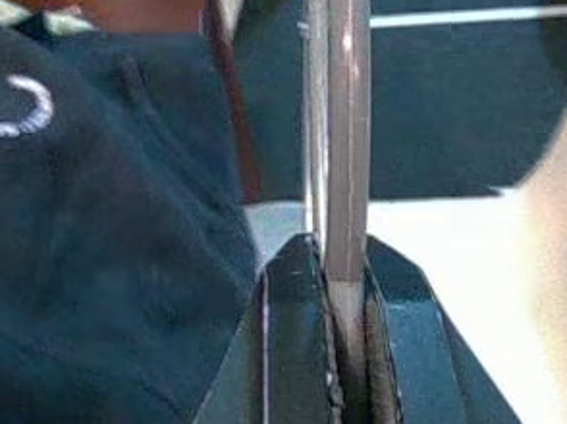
Input: Depth to the spot at column 467, row 355, please.
Output: 3.2 in
Input: What's the distance from my viewpoint to the spot at column 377, row 272?
Output: 3.5 in
Input: Which is at less depth: the spot at column 423, row 411 or the spot at column 203, row 320?
Output: The spot at column 423, row 411
Input: Which object lies further away from the lens, the spot at column 66, row 78 or the spot at column 172, row 141?
Output: The spot at column 172, row 141
Input: Please report the distance between the lens and the spot at column 417, row 318.
Output: 3.3 in
Input: Taking depth into account, what's the distance between the spot at column 377, row 272 and the spot at column 203, row 320?
Output: 8.0 in
